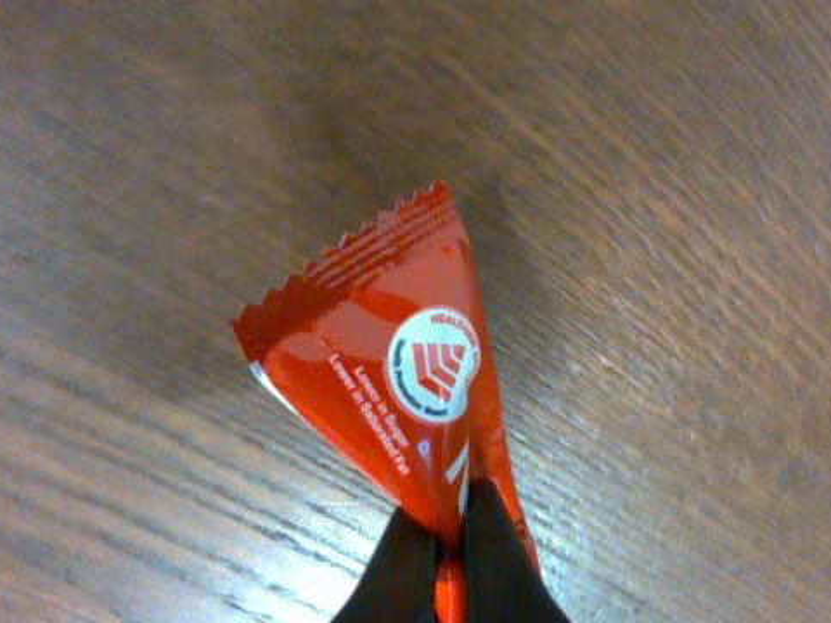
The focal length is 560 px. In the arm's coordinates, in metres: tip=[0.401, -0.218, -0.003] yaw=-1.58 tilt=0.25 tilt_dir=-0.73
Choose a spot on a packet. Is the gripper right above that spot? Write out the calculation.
Packet: pixel (364, 340)
Where the gripper would land: (445, 490)
Offset right in the image ≈ -0.013 m
Offset up in the image ≈ 0.036 m
Image right, in the arm's axes = (cos(yaw), sin(yaw)) = (cos(-1.58), sin(-1.58)) = (-0.009, -1.000)
Image up, in the arm's axes = (-sin(yaw), cos(yaw)) = (1.000, -0.009)
Move = offset right · image right + offset up · image up = -0.013 · (-0.009, -1.000) + 0.036 · (1.000, -0.009) = (0.036, 0.013) m
Target = tip + move = (0.401, -0.218) + (0.036, 0.013) = (0.437, -0.205) m
Length of the move = √(0.036² + 0.013²) = 0.038 m
Lined up (within 0.02 m)? 0.038 ≥ 0.02, so no
